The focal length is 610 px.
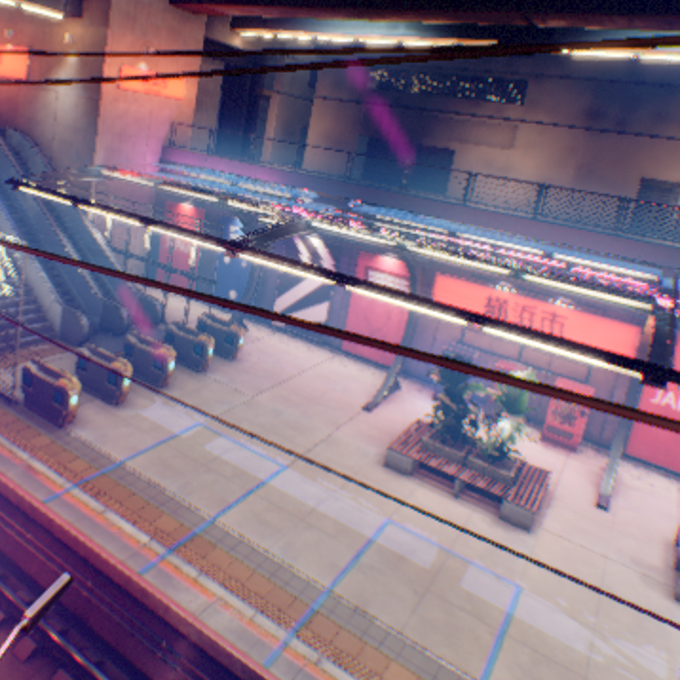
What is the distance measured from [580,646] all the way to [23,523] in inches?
464

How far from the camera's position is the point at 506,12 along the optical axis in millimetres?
20122

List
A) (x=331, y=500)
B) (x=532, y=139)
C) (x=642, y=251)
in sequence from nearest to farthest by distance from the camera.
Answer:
(x=331, y=500), (x=642, y=251), (x=532, y=139)

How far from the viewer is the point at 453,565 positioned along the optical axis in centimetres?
1525

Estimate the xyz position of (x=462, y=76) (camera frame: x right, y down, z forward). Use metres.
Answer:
(8.46, -18.47, 41.66)

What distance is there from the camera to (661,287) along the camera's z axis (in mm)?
12246

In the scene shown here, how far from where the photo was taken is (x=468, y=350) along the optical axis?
23677 mm

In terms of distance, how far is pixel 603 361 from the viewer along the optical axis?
356 inches

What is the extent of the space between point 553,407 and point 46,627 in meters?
16.7

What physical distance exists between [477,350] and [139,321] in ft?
44.4

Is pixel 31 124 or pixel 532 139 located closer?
pixel 31 124

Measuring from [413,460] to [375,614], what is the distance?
5812mm

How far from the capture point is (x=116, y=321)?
23.0 meters

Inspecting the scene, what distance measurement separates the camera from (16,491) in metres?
13.8

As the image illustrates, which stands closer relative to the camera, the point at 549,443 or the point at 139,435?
the point at 139,435

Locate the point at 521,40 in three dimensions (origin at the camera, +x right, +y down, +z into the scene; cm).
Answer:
(751, -1256, 2503)

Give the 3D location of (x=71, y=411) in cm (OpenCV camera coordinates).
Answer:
(-747, 193, 1646)

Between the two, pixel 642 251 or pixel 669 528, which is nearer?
pixel 669 528

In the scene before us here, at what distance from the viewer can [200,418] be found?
1868cm

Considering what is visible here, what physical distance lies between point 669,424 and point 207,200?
14455mm

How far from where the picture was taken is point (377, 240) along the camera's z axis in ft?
43.6

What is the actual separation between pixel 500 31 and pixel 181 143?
52.4ft

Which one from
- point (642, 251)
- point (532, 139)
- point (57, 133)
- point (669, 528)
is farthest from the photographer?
point (532, 139)
